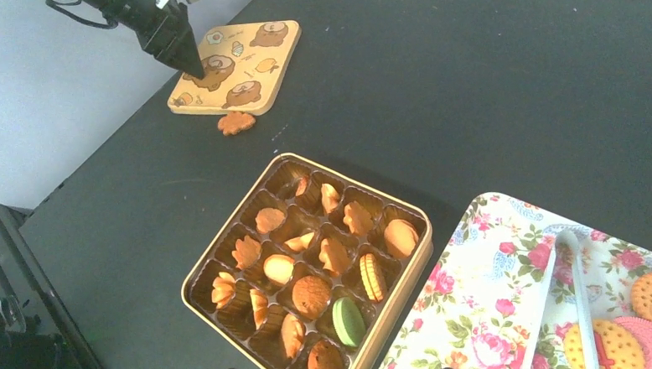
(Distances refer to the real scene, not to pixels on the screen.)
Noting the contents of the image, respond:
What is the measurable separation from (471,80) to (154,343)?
46.9 centimetres

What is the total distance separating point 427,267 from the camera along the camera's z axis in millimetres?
348

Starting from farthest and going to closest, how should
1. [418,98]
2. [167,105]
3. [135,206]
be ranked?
[167,105]
[135,206]
[418,98]

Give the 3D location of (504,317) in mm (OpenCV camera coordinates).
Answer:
(151, 113, 303)

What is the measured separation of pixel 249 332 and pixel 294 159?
0.579 feet

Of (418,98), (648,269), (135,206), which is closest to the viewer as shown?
(648,269)

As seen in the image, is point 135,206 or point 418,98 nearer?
point 418,98

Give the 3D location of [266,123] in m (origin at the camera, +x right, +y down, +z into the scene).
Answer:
(-0.081, -0.083, 0.500)

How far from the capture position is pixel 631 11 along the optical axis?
420mm

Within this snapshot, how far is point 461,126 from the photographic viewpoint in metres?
0.410

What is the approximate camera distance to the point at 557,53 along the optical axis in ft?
1.383

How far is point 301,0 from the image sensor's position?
2.042ft

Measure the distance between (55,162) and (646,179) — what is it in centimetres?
79.9

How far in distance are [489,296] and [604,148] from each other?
0.192m

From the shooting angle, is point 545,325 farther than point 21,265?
No

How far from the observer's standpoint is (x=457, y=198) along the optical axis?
0.370 metres

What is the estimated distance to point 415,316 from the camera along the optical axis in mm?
317

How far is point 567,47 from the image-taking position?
421 mm

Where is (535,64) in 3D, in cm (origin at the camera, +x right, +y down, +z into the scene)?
(24.9, -14.3, 42.2)

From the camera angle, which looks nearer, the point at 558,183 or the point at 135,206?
the point at 558,183

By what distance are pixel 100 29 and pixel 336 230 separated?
517 mm

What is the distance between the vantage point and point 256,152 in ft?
1.575

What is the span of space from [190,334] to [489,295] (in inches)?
11.79
